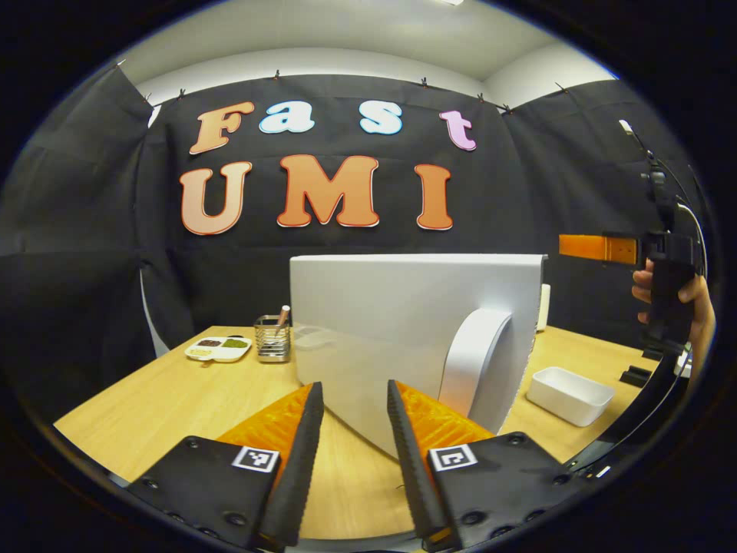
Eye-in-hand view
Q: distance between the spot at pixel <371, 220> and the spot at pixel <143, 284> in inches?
Around 38.8 inches
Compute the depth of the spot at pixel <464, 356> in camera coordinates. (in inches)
Around 4.9 inches
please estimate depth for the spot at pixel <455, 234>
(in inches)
Around 36.0 inches
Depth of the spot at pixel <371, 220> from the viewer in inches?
Around 34.1 inches
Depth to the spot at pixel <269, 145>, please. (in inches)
Around 30.5 inches
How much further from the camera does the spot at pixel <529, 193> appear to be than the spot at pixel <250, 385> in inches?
Around 20.6 inches
